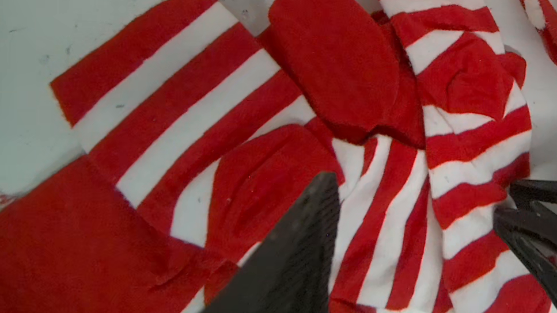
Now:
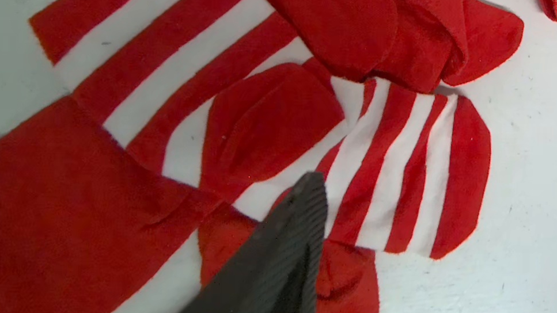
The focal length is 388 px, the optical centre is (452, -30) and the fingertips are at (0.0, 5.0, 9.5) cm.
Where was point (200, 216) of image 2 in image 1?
[206, 274]
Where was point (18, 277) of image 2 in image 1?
out of view
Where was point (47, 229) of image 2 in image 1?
[63, 288]
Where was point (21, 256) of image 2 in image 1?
out of view
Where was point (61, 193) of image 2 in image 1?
[76, 253]
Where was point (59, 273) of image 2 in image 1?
out of view
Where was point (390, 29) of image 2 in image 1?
[391, 85]
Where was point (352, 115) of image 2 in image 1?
[352, 177]
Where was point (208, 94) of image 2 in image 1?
[215, 155]
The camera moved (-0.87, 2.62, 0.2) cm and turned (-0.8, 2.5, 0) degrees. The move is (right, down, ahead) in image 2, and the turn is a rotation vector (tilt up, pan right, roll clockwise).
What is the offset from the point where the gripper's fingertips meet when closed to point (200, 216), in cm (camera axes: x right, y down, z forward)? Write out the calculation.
Same point in image 1: (206, 274)
Lens distortion: small
Without the rotation = (206, 274) rotated by (0.8, -2.5, 0) degrees = (184, 274)
Parallax in y = 274 - 216 = 58 px
Pixels from centre = 274 - (-30) = 304 px
Depth = (focal length · move down - pixels from centre · move ahead) / parallax = (388 · 2.62 - 304 · 0.2) / 58 = (1016.56 - 60.8) / 58 = 955.76 / 58 = 16.5 cm
Right of the camera ≈ -10.7 cm
Down from the camera ≈ 9.8 cm
Offset = (right, down, depth) - fingertips = (-10.7, 9.8, 16.5) - (0.0, 5.0, 9.5) = (-10.7, 4.8, 7.0) cm
Would closing now pinch that exact spot? no
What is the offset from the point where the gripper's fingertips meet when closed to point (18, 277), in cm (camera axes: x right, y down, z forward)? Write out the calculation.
Same point in image 1: out of view, so can't triangulate
Estimated depth ≈ 14.8 cm
Right of the camera ≈ -16.6 cm
Down from the camera ≈ 11.0 cm
Offset = (right, down, depth) - fingertips = (-16.6, 11.0, 14.8) - (0.0, 5.0, 9.5) = (-16.6, 6.0, 5.3) cm
Would closing now pinch that exact spot? no
